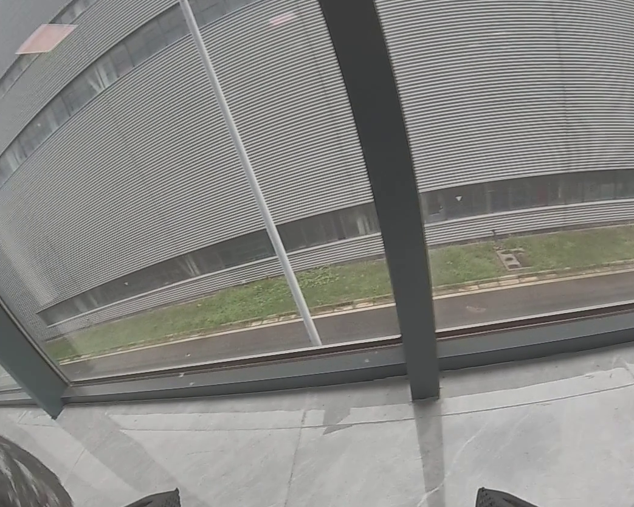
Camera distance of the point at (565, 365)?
22.1 inches
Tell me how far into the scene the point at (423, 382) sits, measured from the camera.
24.1 inches
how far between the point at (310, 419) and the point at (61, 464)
36.5 inches
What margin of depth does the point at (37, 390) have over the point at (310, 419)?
12.0 inches
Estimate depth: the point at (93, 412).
36.9 inches
